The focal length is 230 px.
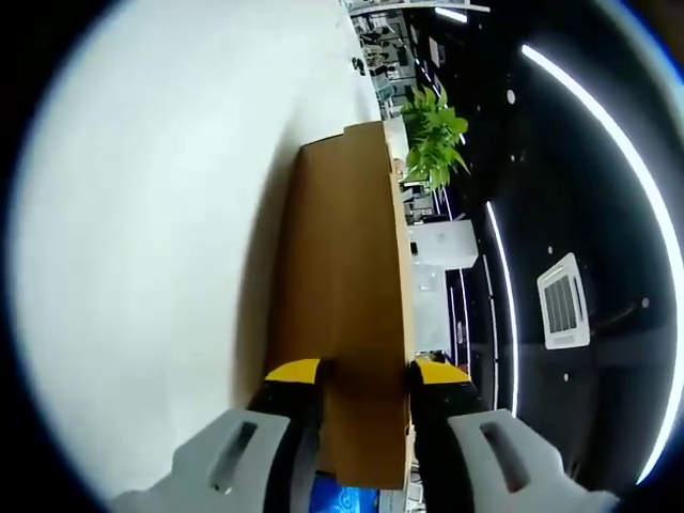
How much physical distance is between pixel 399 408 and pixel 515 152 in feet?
12.378

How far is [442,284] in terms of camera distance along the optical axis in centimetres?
113.6

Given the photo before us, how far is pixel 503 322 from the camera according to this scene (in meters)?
3.656

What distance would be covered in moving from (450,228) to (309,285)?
5.713m

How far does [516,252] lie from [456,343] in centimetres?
318.8

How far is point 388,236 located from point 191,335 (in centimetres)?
12.4

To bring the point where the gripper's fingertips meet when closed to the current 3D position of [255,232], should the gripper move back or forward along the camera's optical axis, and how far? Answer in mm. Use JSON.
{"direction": "forward", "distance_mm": 23}

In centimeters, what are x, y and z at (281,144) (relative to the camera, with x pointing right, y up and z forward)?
(-7.4, 11.1, 18.7)

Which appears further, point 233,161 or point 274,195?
point 274,195

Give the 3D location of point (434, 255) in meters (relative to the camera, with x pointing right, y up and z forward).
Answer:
(1.883, 0.118, 5.425)

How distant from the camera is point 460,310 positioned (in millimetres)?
5379

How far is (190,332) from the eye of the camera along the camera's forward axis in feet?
0.284

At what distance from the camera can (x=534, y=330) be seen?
8.396ft

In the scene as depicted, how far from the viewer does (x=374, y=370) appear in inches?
4.20

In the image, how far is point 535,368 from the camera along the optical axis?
2.384 meters

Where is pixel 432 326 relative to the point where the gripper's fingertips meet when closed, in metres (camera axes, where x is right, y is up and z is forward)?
(0.354, -0.272, 0.923)

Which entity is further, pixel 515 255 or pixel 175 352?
pixel 515 255

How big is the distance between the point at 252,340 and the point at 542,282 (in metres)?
3.172

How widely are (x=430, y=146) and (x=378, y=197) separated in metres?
0.634

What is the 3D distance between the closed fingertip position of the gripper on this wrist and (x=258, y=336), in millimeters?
81

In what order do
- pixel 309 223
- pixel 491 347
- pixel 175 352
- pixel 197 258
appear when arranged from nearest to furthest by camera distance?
1. pixel 175 352
2. pixel 197 258
3. pixel 309 223
4. pixel 491 347

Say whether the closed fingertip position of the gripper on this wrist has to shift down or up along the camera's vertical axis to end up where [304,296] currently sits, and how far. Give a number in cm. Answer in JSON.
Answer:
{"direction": "up", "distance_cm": 3.2}

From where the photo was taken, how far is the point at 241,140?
0.132 m

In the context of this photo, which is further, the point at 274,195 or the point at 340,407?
the point at 274,195

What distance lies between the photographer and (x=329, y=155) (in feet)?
0.635

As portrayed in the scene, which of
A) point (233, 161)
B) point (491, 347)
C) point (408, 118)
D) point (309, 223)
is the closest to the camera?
point (233, 161)

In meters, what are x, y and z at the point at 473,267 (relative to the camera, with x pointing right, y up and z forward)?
(2.826, -0.173, 5.049)
